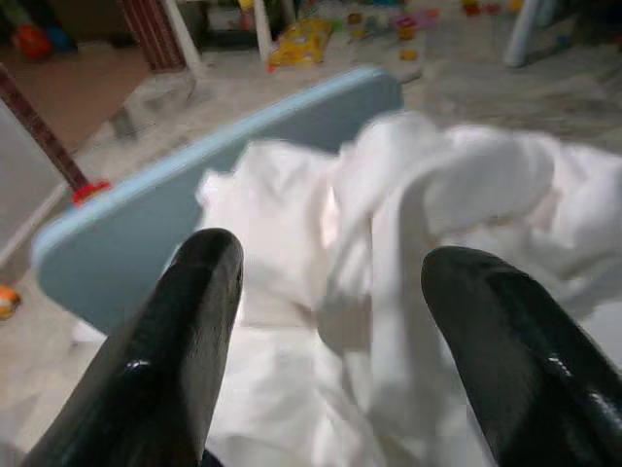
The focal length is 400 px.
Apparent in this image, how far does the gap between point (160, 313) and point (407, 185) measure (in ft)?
0.33

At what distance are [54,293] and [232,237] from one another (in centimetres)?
25.6

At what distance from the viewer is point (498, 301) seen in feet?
0.23

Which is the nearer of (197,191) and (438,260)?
(438,260)

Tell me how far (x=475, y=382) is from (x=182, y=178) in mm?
268

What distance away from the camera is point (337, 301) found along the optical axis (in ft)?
0.50

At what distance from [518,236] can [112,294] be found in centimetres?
28.6

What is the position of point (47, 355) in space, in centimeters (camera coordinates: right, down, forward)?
(-66.2, 30.2, 97.7)

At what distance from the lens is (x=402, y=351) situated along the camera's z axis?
0.407ft

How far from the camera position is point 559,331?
63mm

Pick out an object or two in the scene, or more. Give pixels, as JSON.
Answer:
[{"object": "white cloth", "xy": [418, 243]}]

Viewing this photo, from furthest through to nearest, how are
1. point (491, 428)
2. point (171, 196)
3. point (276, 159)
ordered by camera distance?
point (171, 196)
point (276, 159)
point (491, 428)

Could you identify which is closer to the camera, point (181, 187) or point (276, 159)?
point (276, 159)

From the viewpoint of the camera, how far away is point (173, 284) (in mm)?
71

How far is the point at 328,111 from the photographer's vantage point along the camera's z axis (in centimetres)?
35.6

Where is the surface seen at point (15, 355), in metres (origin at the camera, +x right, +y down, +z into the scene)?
(-0.746, 0.304, 0.984)

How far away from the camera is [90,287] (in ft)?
0.98

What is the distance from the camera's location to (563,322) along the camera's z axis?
0.07m
